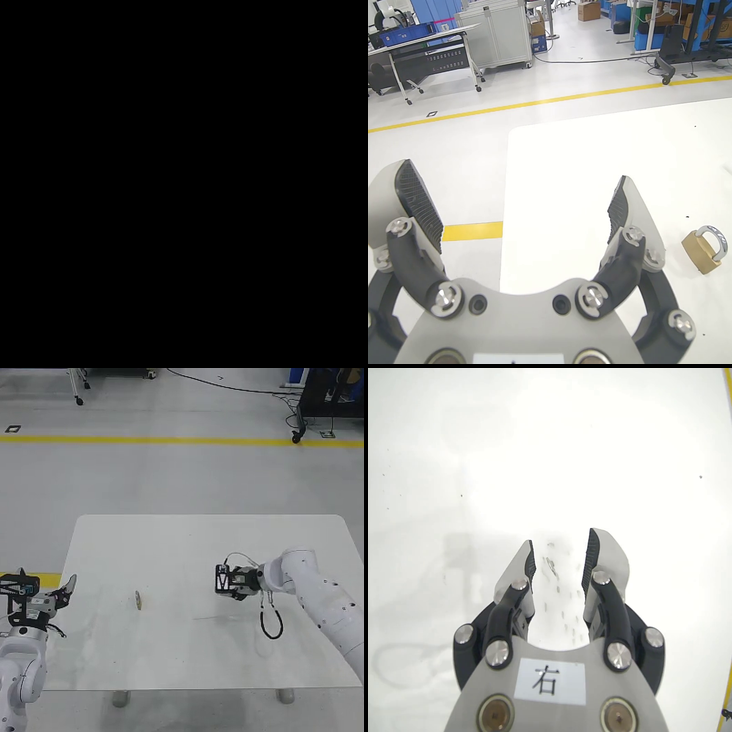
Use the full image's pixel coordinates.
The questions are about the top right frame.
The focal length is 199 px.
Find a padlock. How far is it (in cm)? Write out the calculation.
Pixel: (703, 252)
Edge pixels: (695, 230), (719, 265)
Size in pixels = sqrt((719 - 695)^2 + (265 - 230)^2) = 42 px
Physical size ≈ 4.6 cm
Distance from the camera = focal length * physical size / size in pixels = 199 * 4.6 / 42 = 21.8 cm
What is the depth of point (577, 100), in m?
2.064
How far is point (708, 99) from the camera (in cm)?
164.3
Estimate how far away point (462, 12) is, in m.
2.607
